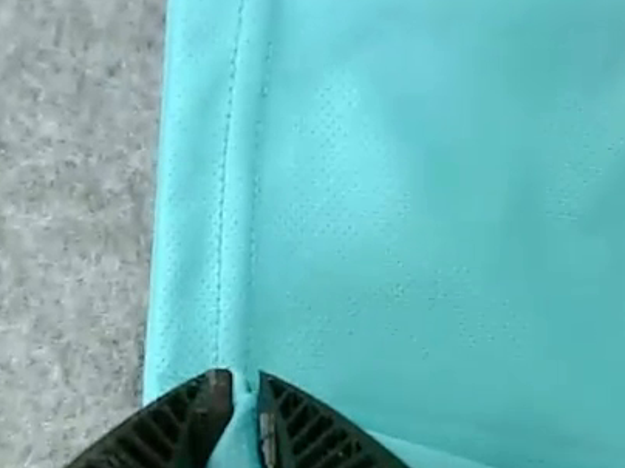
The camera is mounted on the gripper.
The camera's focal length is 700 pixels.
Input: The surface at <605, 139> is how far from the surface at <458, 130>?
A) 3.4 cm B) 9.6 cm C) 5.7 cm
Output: A)
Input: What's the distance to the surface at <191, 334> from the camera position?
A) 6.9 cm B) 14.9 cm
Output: B)
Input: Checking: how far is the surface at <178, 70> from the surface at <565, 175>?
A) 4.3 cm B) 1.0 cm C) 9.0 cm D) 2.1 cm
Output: C)
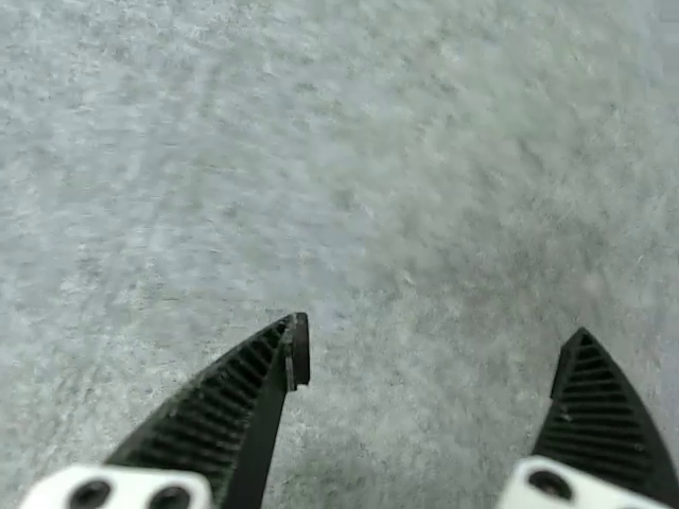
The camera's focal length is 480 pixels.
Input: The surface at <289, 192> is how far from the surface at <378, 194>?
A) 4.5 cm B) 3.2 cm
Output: A)
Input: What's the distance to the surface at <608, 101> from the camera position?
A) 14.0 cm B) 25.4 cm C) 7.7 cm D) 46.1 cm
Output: B)
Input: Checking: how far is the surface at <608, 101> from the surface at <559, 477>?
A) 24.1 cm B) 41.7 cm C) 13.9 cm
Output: A)
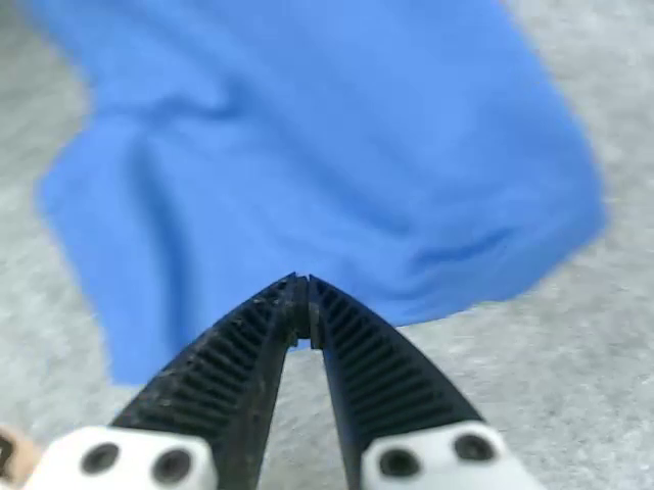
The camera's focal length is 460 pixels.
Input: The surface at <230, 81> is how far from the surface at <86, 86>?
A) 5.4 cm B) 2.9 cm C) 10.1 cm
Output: A)
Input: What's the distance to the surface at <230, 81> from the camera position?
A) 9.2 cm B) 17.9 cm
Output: B)
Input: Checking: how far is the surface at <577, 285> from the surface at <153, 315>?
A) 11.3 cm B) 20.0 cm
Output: B)
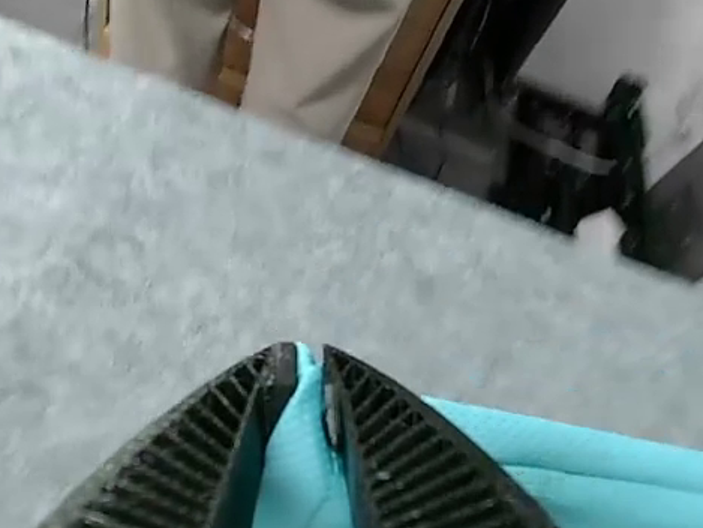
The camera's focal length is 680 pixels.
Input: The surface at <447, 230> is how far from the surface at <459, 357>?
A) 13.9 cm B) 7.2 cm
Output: B)
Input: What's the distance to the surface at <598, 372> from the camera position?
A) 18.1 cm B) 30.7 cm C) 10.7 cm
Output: B)
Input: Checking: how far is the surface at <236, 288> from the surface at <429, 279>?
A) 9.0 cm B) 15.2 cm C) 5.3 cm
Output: A)
